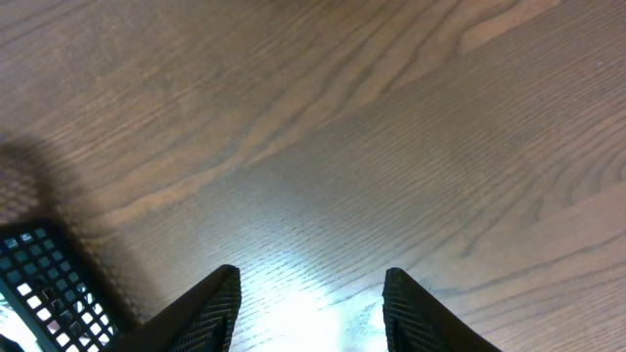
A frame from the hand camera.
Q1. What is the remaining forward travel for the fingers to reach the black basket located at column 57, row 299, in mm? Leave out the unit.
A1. 120

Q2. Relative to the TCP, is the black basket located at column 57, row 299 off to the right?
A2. nope

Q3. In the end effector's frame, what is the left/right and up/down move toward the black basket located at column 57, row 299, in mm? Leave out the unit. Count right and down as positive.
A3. -210, 131

